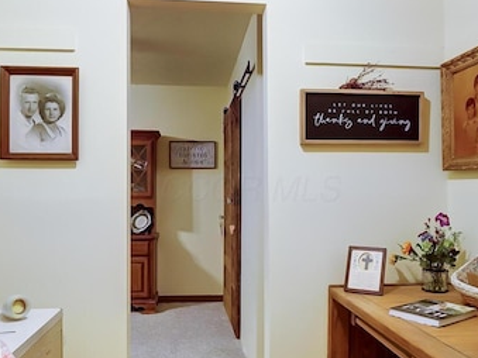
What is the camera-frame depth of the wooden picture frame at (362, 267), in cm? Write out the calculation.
Edges: (368, 246), (362, 293)
Real size parallel to the image plane ≈ 21.9 cm
Size in pixels = √((368 − 362)² + (293 − 246)²) = 47 px
Focal length ≈ 410 px
Depth = focal length × real size / size in pixels = 410 × 21.9 / 47 = 191.0 cm
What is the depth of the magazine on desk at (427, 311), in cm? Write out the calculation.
Edges: (390, 308), (470, 318)
Real size parallel to the image plane ≈ 29.1 cm
Size in pixels = √((470 − 390)² + (318 − 308)²) = 81 px
Depth = focal length × real size / size in pixels = 410 × 29.1 / 81 = 147.3 cm
